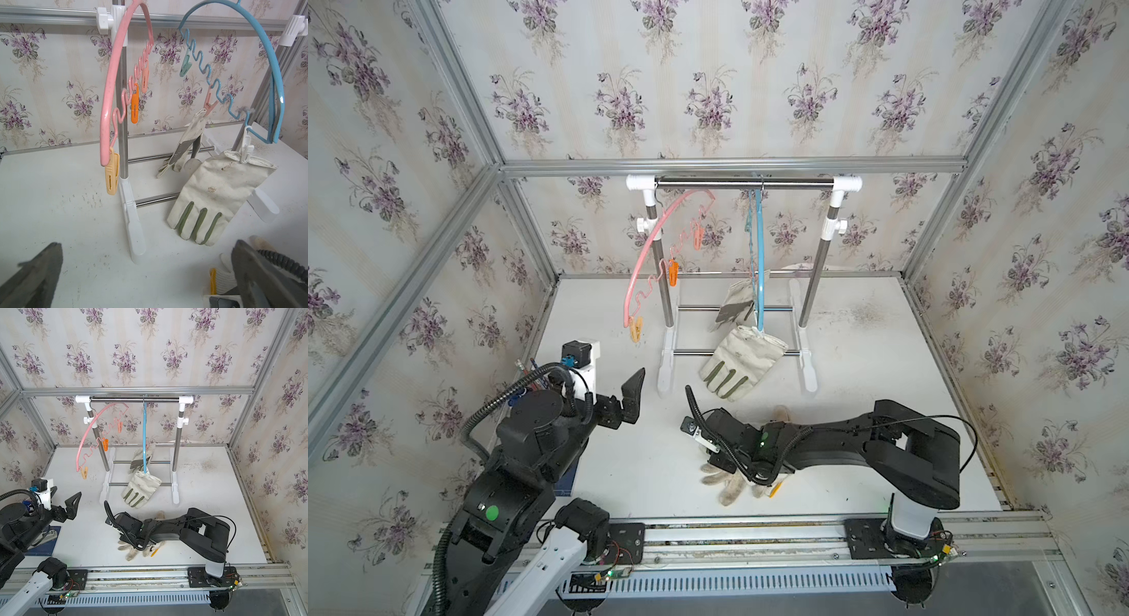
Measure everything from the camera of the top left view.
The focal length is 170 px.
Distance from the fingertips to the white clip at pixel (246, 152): 0.310 meters.
